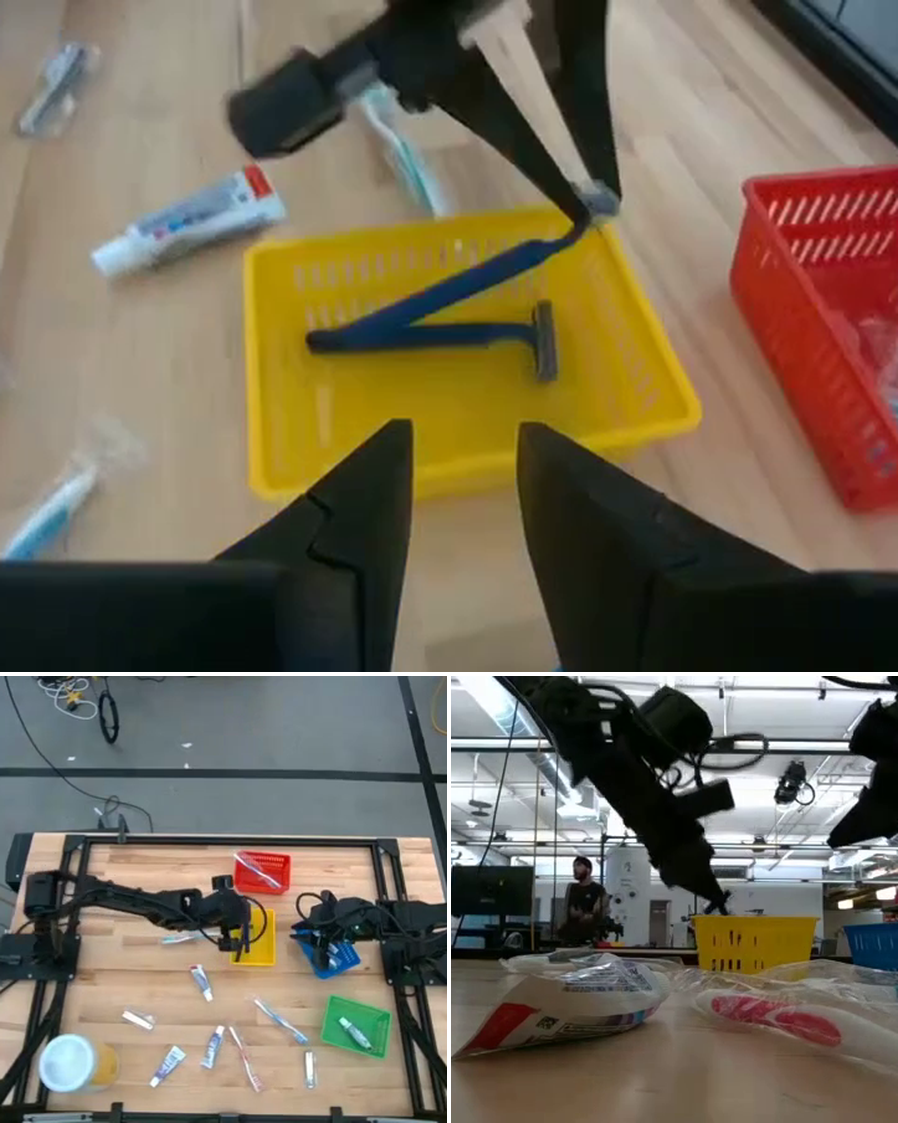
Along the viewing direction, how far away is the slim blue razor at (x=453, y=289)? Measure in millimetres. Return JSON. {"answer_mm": 255}
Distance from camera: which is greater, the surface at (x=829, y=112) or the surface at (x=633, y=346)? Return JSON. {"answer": "surface at (x=829, y=112)"}
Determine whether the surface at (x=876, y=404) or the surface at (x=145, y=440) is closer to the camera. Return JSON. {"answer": "surface at (x=876, y=404)"}
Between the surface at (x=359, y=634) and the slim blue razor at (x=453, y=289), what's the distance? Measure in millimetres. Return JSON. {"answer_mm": 201}
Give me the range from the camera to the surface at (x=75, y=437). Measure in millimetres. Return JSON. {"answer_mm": 259}
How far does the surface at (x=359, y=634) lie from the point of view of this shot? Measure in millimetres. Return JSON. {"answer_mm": 60}
